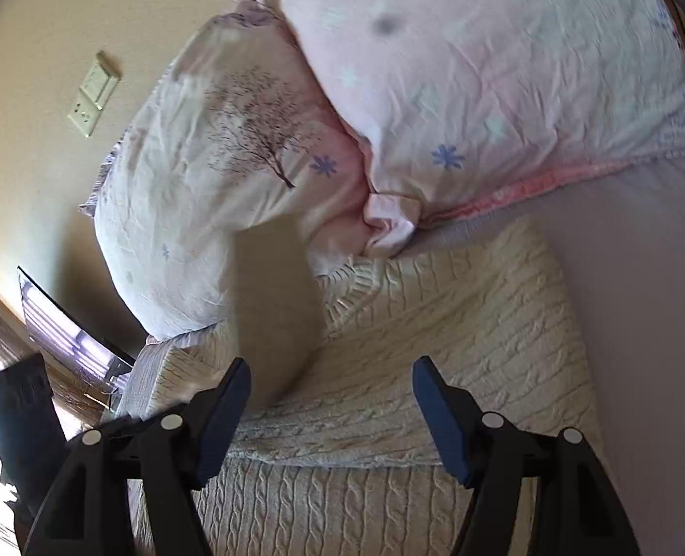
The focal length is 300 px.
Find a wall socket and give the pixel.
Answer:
(85,114)

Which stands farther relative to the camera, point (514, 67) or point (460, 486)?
point (514, 67)

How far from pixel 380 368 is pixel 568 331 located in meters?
0.131

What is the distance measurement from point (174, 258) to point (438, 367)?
32.8 cm

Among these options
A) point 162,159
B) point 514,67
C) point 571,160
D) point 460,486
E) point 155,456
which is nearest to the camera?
point 155,456

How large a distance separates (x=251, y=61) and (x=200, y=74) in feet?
0.191

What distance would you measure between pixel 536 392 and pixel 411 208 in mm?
184

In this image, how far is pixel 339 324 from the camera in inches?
10.16

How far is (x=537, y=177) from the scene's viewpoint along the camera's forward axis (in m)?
0.211

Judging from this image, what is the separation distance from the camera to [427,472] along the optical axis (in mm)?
137

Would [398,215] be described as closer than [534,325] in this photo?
No

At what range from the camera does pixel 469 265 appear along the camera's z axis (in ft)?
0.693

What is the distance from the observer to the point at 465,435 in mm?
69

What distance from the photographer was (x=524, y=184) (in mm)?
222

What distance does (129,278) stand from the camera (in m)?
0.397

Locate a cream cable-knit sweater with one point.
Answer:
(430, 340)

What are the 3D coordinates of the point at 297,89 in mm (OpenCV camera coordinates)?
(-43, -190, 253)

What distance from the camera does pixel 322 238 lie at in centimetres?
29.0

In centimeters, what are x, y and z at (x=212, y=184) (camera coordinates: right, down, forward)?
(-13.8, -10.1, 28.5)

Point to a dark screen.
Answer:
(67,331)
